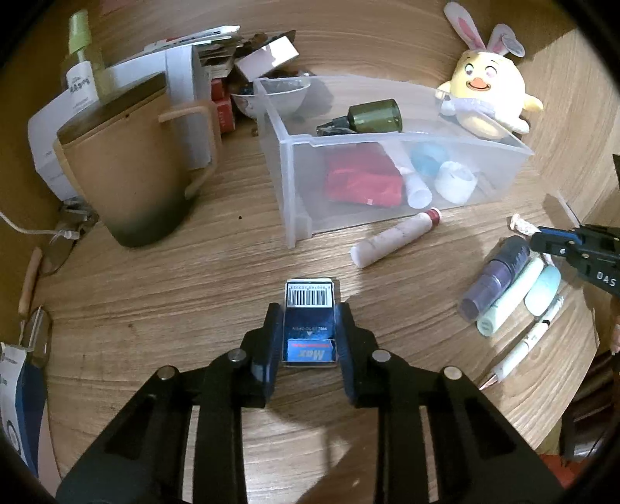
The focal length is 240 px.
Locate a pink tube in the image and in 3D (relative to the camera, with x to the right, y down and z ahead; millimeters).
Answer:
[395,236], at (56, -9, 149)

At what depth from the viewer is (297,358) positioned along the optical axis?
0.353ft

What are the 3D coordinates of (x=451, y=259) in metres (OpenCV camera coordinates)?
(0.105, 0.007, 0.155)

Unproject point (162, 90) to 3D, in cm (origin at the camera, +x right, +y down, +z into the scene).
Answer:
(-9.2, -10.0, 10.2)

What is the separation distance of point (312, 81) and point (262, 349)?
0.25 metres

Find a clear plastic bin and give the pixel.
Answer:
(298,186)

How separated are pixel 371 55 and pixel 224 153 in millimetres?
297

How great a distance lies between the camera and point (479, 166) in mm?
149

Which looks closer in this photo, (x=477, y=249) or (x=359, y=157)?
(x=359, y=157)

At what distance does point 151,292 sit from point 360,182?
0.15 metres

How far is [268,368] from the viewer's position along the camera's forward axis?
7.2 centimetres

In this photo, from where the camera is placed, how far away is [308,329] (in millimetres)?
116

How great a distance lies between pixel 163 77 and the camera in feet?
0.33

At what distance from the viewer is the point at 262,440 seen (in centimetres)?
8.7

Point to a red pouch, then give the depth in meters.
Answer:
[362,185], 0.136 meters

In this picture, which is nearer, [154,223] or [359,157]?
[359,157]

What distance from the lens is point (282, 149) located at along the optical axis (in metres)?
0.10

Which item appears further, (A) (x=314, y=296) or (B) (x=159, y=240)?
(B) (x=159, y=240)

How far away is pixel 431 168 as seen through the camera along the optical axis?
13.9 cm

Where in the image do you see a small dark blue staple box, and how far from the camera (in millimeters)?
(309,310), 123 millimeters

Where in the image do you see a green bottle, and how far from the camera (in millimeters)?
[374,115], 217 millimeters

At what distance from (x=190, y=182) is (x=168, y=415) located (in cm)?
16.6

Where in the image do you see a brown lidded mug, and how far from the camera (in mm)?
(127, 166), 106 mm
